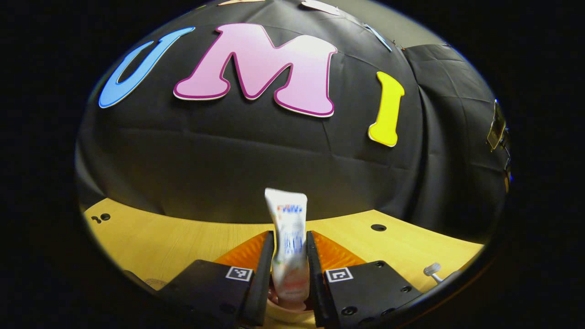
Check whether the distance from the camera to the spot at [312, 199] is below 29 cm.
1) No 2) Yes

1

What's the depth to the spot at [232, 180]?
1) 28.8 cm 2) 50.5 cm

1

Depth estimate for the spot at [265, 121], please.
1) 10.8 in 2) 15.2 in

1

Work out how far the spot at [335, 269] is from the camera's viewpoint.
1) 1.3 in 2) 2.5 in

2

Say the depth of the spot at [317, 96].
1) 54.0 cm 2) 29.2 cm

2

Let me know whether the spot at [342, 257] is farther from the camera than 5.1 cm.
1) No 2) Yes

2

